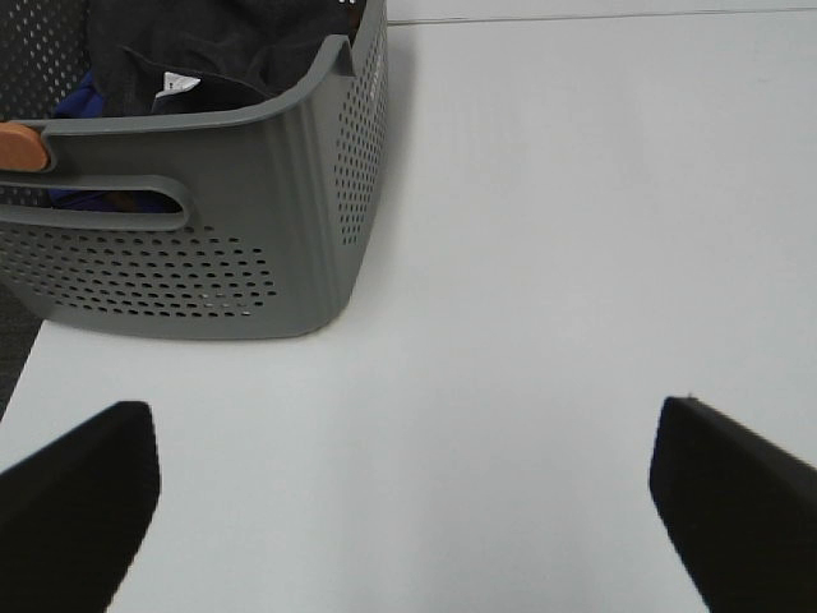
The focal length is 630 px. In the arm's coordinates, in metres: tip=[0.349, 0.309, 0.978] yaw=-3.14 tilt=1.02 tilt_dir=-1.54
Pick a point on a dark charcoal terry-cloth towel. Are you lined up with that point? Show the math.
Dark charcoal terry-cloth towel: at (218, 52)
Where the gripper would land if lowered vertically: below the picture
Error right in the picture ≈ -0.145 m
Error up in the picture ≈ 0.382 m
Picture right, in the arm's axes = (cos(yaw), sin(yaw)) = (cos(-3.14), sin(-3.14)) = (-1.000, -0.002)
Picture up, in the arm's axes = (-sin(yaw), cos(yaw)) = (0.002, -1.000)
Move = error right × picture right + error up × picture up = -0.145 × (-1.000, -0.002) + 0.382 × (0.002, -1.000) = (0.146, -0.382) m
New position = tip + move = (0.349, 0.309) + (0.146, -0.382) = (0.495, -0.073) m
Distance to move = √(0.146² + (-0.382)²) = 0.409 m
Lined up (within 0.02 m)? 0.409 ≥ 0.02, so no
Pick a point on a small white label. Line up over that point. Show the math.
Small white label: at (180, 83)
Where the gripper would land if lowered vertically: below the picture
Error right in the picture ≈ -0.156 m
Error up in the picture ≈ 0.321 m
Picture right, in the arm's axes = (cos(yaw), sin(yaw)) = (cos(-3.14), sin(-3.14)) = (-1.000, -0.002)
Picture up, in the arm's axes = (-sin(yaw), cos(yaw)) = (0.002, -1.000)
Move = error right × picture right + error up × picture up = -0.156 × (-1.000, -0.002) + 0.321 × (0.002, -1.000) = (0.157, -0.321) m
New position = tip + move = (0.349, 0.309) + (0.157, -0.321) = (0.506, -0.012) m
Distance to move = √(0.157² + (-0.321)²) = 0.357 m
Lined up to begin with (within 0.02 m)? 0.357 ≥ 0.02, so no
